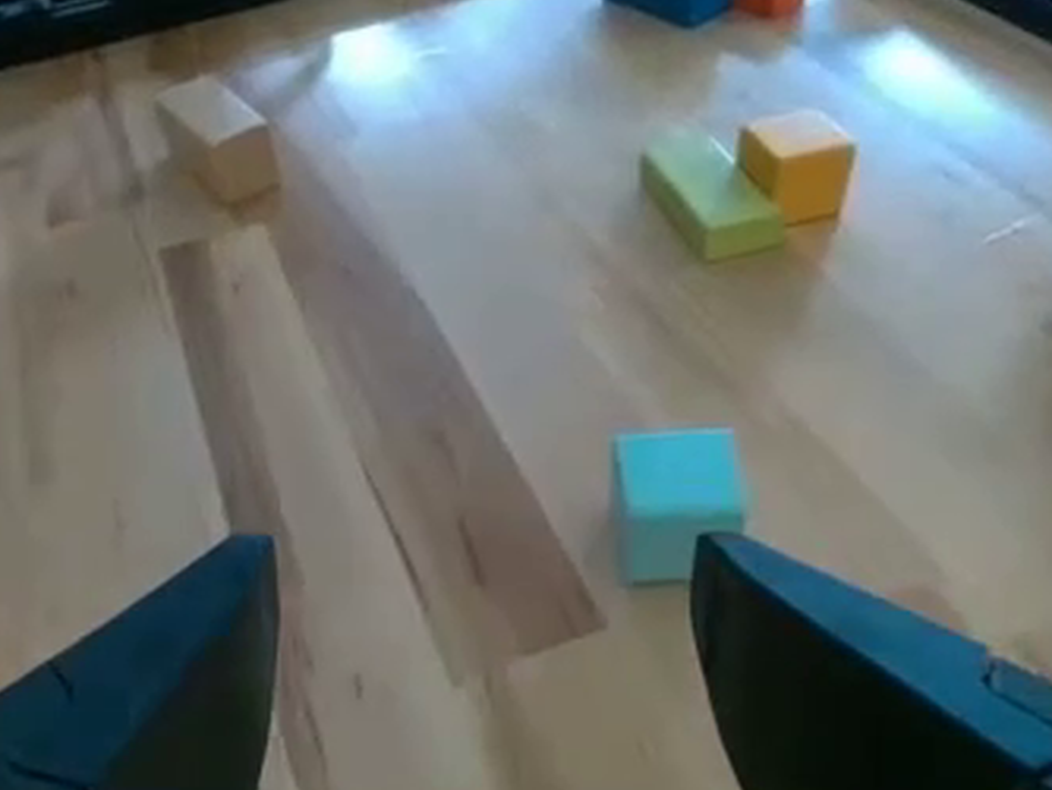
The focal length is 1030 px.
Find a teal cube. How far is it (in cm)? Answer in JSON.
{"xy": [678, 498], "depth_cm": 25.4}
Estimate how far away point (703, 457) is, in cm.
26.3
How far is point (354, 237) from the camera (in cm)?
40.4
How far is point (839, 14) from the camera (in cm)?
50.1
